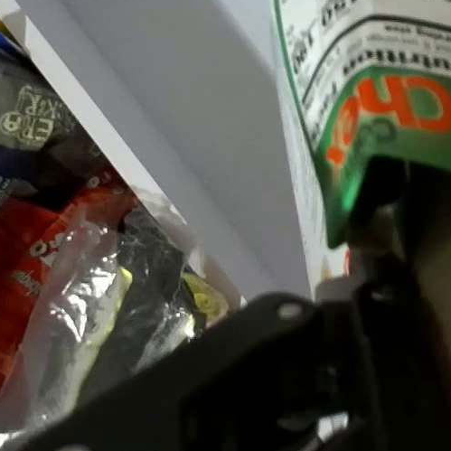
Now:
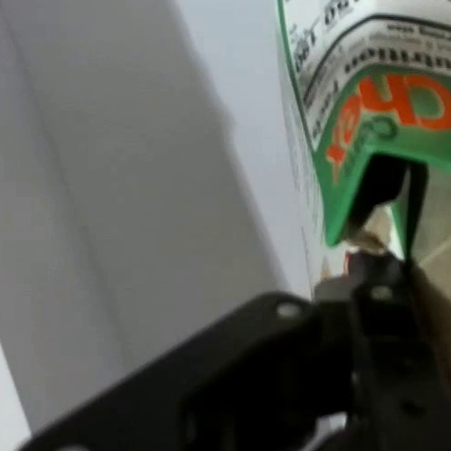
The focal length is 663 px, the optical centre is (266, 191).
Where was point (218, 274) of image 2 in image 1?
hidden
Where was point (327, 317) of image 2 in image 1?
on the gripper
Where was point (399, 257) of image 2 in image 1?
moved
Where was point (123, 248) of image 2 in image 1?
[283, 258]
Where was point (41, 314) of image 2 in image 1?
hidden
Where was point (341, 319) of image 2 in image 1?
on the gripper
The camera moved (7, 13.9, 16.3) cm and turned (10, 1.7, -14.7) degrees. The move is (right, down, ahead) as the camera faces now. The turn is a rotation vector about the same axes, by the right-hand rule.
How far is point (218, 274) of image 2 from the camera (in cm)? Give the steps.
Match in image 1: hidden, so can't triangulate
Depth ≈ 48.5 cm
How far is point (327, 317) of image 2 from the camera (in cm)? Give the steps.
Match in image 1: it moves with the camera, so can't triangulate
Depth ≈ 12.4 cm
